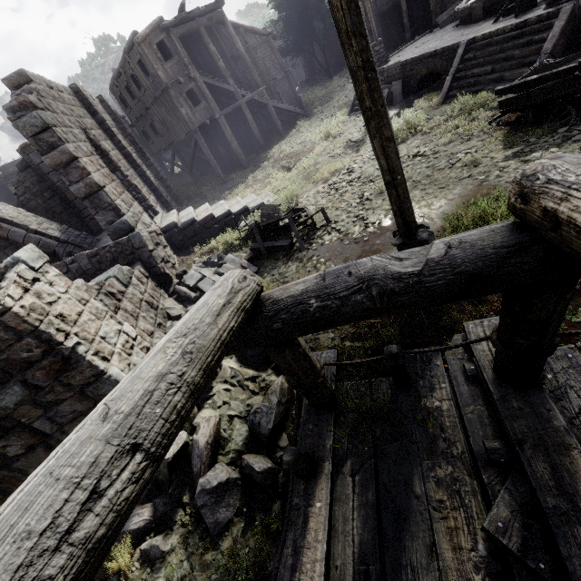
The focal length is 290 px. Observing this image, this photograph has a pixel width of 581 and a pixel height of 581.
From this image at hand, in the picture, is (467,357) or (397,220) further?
(397,220)

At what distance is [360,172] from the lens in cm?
1088

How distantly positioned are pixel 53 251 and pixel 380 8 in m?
35.5

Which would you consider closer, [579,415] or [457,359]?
[579,415]

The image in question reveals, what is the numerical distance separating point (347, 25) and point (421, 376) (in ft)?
14.2

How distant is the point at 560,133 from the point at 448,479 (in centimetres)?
834

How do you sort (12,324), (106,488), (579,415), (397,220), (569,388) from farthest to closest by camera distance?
(397,220) > (12,324) > (569,388) > (579,415) > (106,488)

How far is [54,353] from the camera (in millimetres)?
3652

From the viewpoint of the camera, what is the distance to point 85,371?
12.8ft

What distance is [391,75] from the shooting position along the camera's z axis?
15945 mm

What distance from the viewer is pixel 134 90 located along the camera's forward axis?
21.6 metres

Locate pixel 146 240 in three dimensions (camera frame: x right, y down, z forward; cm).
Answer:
(-408, -143, 823)

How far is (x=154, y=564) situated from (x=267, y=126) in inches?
1131

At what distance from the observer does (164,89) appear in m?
18.8

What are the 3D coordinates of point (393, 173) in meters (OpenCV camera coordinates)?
(1.44, -1.63, 4.07)

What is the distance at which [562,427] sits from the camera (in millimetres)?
2799

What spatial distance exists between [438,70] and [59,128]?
50.3 feet

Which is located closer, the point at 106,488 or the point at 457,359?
the point at 106,488

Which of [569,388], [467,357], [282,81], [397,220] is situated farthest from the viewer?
[282,81]

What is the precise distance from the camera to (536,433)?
9.33ft

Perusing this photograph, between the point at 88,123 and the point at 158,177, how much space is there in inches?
304

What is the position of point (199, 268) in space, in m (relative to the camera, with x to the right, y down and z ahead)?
(-2.91, -0.71, 9.27)

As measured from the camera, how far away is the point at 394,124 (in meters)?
12.2
